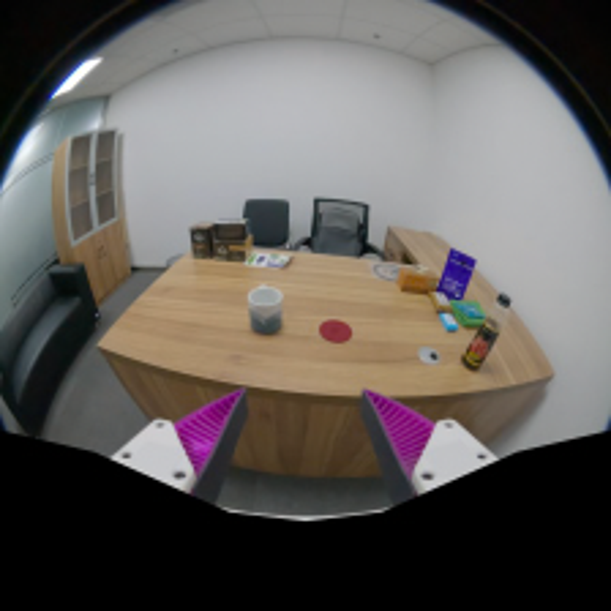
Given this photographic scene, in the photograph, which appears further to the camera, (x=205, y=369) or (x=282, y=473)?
(x=282, y=473)

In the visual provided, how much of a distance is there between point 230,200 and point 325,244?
3.501 ft

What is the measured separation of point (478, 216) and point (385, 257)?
0.756m

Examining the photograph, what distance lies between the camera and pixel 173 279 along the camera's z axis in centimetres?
82.4

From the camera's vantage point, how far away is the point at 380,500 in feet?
2.491

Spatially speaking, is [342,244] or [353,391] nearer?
[353,391]

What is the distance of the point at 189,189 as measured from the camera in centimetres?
191.3

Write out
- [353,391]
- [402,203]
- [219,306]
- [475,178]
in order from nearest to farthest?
1. [353,391]
2. [219,306]
3. [475,178]
4. [402,203]

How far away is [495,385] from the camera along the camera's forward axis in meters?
0.477

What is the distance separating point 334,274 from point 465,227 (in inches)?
44.87

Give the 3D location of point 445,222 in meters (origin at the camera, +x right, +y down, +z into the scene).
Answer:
(1.105, -0.651, 1.580)

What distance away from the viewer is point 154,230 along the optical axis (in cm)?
214.4

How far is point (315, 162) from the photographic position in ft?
5.817

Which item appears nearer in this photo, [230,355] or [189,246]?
[230,355]

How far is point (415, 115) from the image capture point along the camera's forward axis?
142.6 centimetres

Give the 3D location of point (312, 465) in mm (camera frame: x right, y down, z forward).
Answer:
(21, 627, 774)

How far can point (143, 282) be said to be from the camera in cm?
221.2

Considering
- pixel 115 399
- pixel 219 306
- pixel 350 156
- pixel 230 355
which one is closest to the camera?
pixel 230 355

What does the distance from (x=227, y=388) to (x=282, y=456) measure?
45.3cm

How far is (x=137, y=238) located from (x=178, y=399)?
99.46 inches

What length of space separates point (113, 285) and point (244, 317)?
245.1 cm

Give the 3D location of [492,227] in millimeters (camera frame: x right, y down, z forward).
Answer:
(1096, -452, 1024)

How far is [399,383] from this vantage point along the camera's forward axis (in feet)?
1.659
